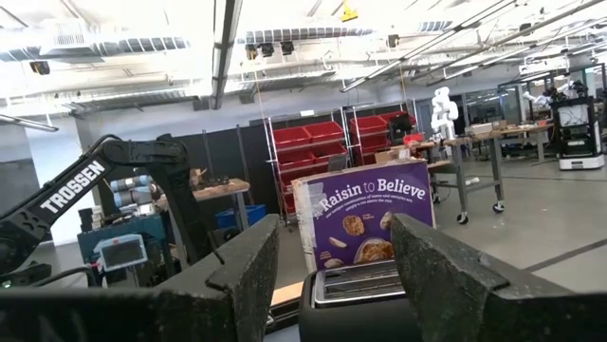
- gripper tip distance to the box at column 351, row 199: 35.9 centimetres
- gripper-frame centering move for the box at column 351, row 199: right by 5.9 centimetres, down by 14.6 centimetres
